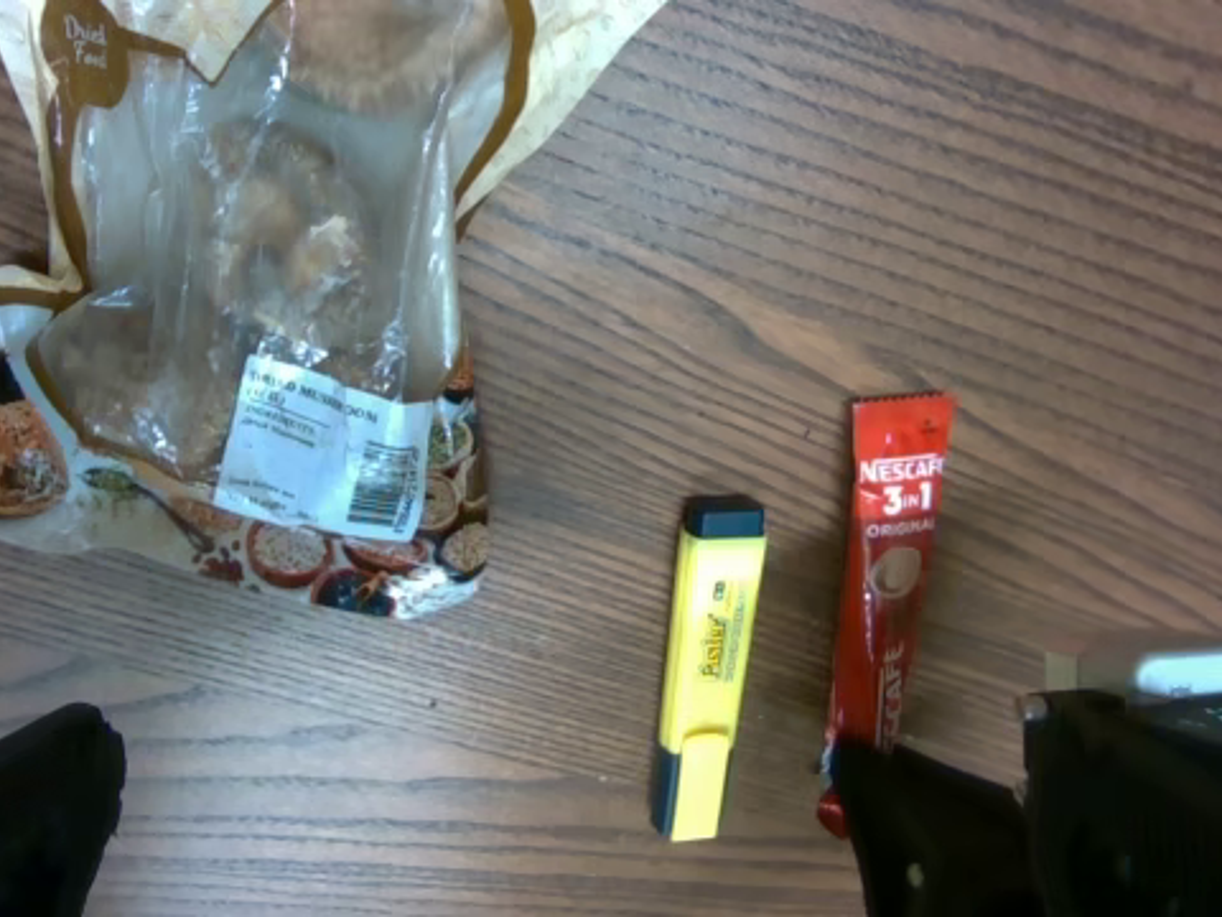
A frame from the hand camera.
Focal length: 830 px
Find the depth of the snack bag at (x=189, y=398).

7.3 in.

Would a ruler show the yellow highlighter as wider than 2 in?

nope

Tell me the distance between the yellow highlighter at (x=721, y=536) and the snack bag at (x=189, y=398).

They're about 5.7 in apart.

